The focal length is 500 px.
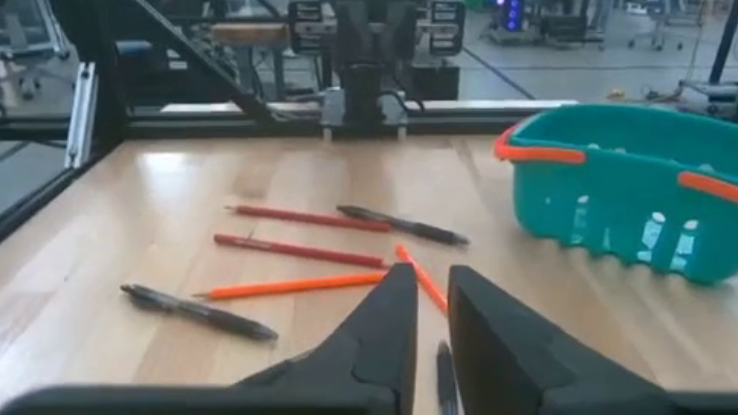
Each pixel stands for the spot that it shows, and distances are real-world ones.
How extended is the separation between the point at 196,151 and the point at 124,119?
131 mm

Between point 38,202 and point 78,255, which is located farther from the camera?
point 38,202

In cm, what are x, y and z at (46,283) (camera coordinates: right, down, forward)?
(-26.0, 6.1, 40.6)

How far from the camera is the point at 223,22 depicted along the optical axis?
1.956 m

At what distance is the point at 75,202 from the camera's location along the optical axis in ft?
1.781

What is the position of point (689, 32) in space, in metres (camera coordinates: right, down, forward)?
(2.682, -1.460, 4.085)

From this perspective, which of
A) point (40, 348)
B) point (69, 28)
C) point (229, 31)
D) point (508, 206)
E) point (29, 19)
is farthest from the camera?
point (29, 19)

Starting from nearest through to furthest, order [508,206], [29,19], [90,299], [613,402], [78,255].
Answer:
1. [613,402]
2. [90,299]
3. [78,255]
4. [508,206]
5. [29,19]

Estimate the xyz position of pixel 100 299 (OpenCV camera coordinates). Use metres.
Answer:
(-0.206, 0.071, 0.386)

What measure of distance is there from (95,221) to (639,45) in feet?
16.458

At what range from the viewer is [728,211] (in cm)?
34.8

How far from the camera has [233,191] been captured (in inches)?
22.22

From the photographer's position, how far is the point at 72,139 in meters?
0.645

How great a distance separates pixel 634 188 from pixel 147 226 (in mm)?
439

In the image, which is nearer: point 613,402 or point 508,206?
point 613,402

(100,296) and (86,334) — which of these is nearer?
(86,334)

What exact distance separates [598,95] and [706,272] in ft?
11.726

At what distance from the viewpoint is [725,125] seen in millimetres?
451

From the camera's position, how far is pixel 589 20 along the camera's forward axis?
446.0 cm

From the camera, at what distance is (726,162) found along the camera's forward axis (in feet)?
1.494

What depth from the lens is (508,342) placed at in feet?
0.233

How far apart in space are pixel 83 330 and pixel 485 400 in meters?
0.356

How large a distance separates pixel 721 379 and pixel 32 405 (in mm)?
375
